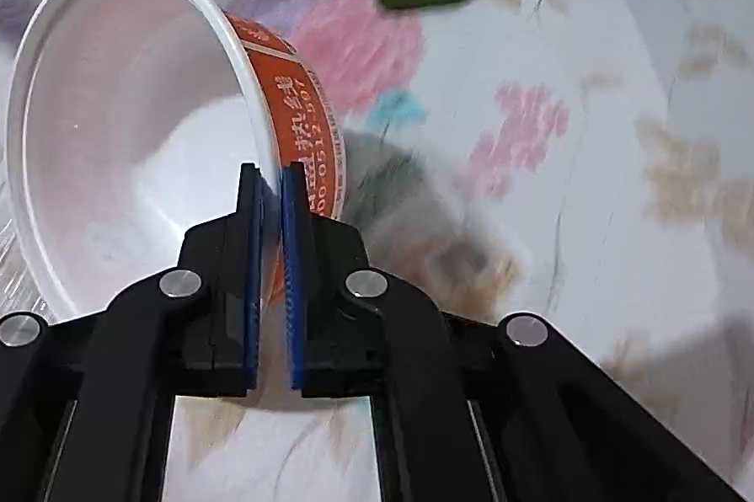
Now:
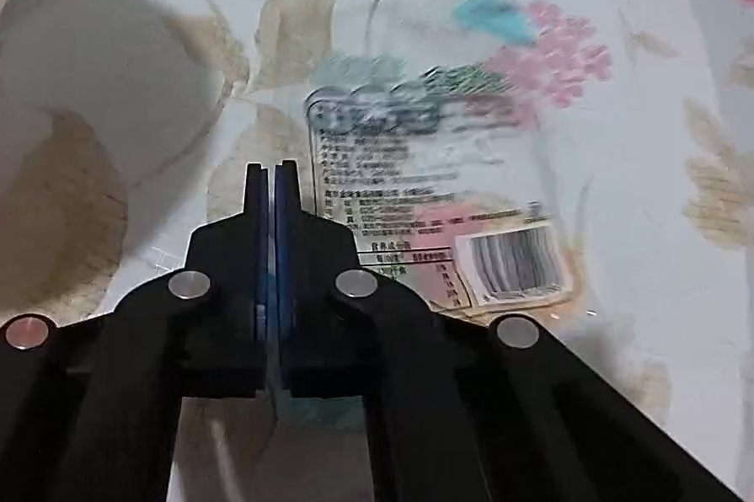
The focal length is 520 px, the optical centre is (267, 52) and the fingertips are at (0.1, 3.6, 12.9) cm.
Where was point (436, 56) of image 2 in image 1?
[428, 169]
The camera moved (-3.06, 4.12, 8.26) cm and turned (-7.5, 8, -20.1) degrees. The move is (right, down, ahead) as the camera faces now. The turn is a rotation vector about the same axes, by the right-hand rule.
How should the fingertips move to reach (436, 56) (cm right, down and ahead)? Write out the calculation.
Same point in image 1: (428, 169)
Lens distortion: small
Corrected for the turn = (428, 169) rotated by (7.5, -8, 20.1) degrees = (314, 131)
Parallax in x = 314 − 436 = -122 px
Pixels from centre = 314 − 267 = 47 px
Depth = (focal length × move right − pixels from centre × move ahead) / parallax = (520 × (-3.06) − 47 × 8.26) / (-122) = (-1591.2 − 388.22) / (-122) = -1979.42 / (-122) = 16.2 cm
Right of the camera ≈ 5.5 cm
Down from the camera ≈ 0.1 cm
From the fingertips = (right, down, depth) − fingertips = (5.5, 0.1, 16.2) − (0.1, 3.6, 12.9) = (5.4, -3.5, 3.3) cm
Is that point where the fingertips would close? no
